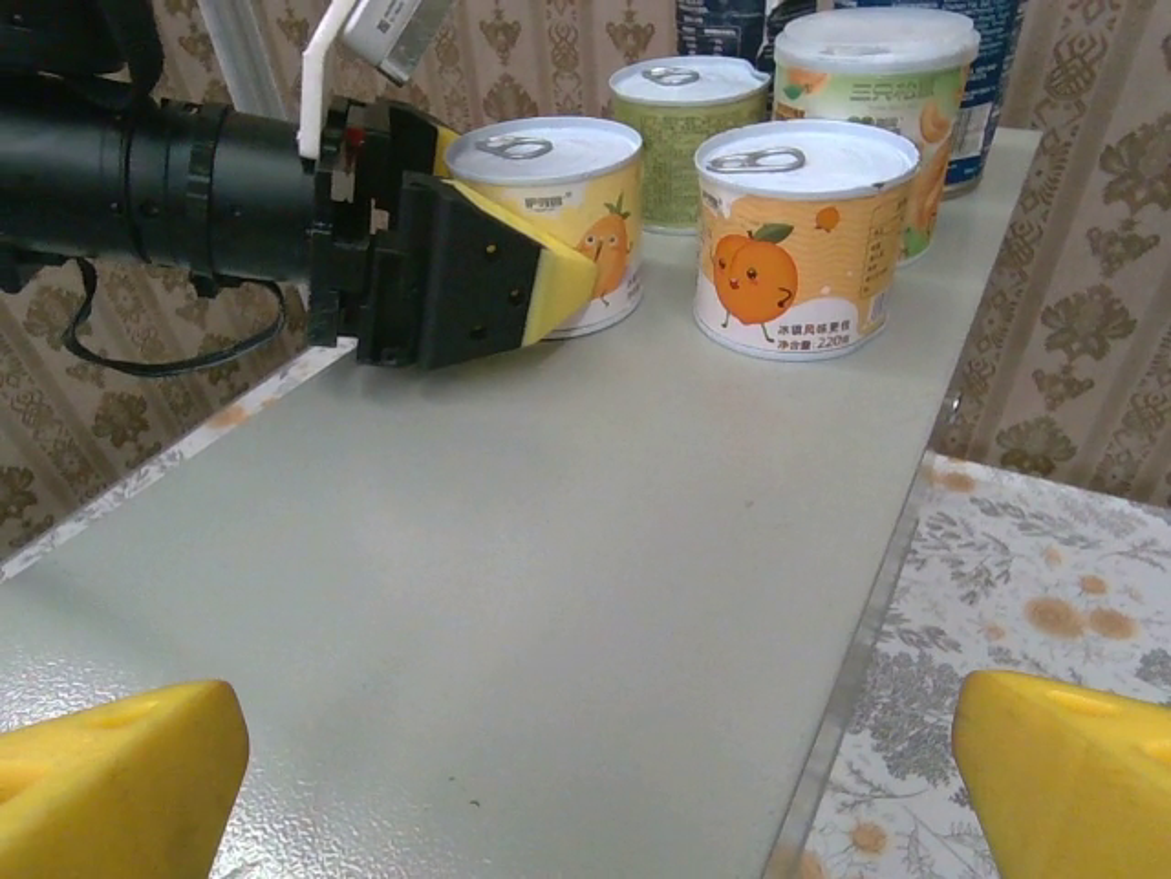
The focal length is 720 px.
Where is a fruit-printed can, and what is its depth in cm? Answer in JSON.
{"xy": [802, 211], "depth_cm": 22.1}
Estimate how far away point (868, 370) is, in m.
0.248
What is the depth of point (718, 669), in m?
0.162
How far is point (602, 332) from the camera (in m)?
0.279
